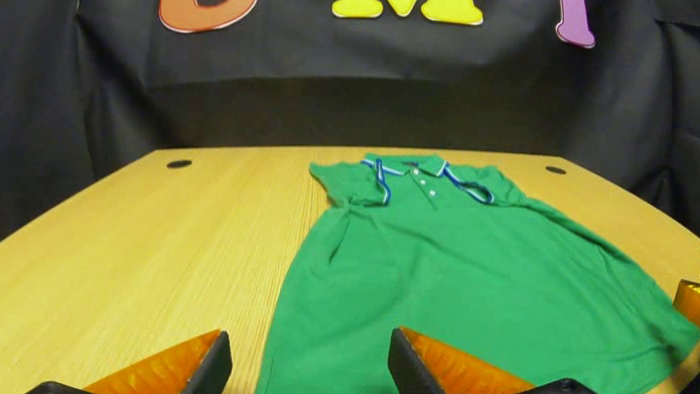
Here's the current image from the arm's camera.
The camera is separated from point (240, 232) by 33 centimetres.
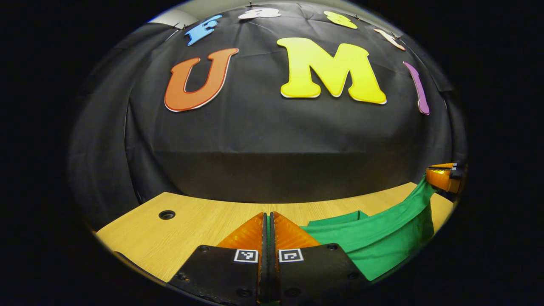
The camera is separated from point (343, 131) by 32 centimetres.
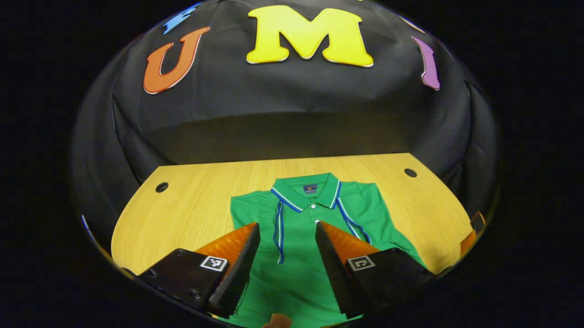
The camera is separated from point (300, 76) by 28 centimetres.
